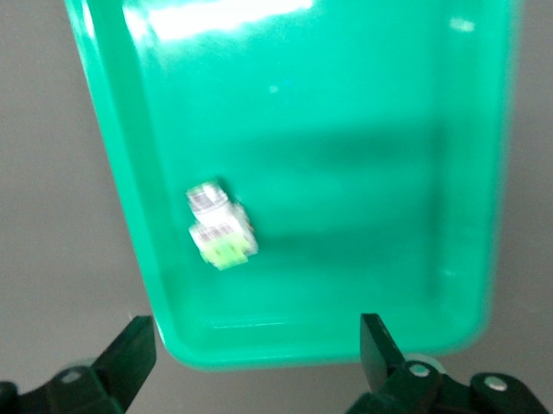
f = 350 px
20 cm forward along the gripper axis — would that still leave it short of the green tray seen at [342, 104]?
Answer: no
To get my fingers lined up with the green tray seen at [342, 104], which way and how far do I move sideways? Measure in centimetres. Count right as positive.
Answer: 5.4
